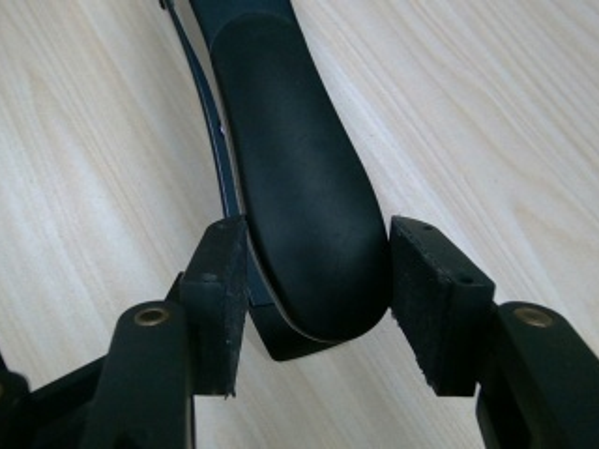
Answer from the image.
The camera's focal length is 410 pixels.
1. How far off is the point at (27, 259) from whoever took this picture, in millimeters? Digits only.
181
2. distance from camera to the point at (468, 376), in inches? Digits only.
3.0
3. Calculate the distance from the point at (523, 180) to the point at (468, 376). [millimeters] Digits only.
167
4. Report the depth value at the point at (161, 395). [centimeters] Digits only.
5.1
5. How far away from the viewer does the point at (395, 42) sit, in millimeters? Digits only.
226
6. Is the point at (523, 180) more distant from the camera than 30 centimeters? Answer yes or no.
no
